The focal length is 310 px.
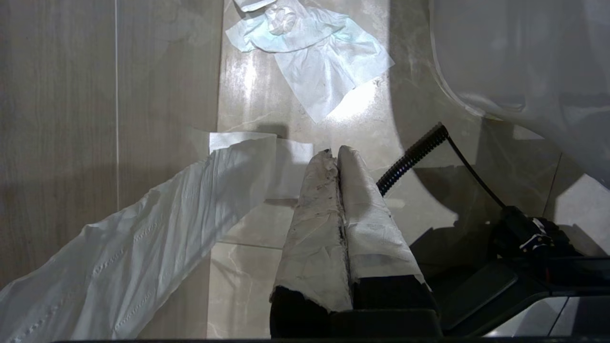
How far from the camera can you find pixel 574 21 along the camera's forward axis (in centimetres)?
24.0

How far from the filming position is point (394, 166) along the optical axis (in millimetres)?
567

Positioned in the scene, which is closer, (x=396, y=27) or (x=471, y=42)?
(x=471, y=42)

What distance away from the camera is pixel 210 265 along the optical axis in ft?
2.038

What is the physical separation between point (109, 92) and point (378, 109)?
1.352 ft

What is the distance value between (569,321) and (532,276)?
0.049m

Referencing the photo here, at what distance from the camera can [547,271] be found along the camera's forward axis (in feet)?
1.142

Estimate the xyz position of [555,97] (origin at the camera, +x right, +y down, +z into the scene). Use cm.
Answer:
(24.5, -7.6, 30.8)

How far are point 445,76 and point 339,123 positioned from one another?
0.195 meters

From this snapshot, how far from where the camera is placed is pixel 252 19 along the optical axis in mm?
505

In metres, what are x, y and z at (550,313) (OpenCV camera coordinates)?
(0.244, 0.141, 0.313)

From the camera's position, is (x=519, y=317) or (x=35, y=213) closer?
(x=35, y=213)

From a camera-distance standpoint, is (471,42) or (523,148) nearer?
(471,42)

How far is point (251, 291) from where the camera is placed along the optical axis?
0.625 metres

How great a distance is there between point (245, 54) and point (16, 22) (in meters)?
0.384

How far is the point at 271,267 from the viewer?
616 millimetres

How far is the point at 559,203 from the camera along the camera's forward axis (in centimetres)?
57.6

